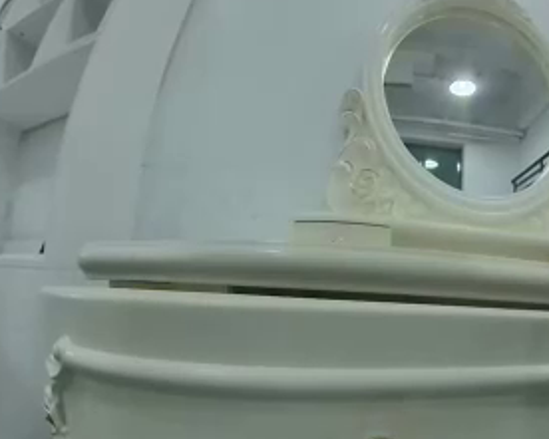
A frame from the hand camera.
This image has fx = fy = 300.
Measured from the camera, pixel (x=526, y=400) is 3.2 inches away.
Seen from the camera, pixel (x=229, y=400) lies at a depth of 4.6 inches.
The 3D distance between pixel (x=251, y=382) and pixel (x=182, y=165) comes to 30.7 inches.
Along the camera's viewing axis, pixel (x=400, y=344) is 4.2 inches out.
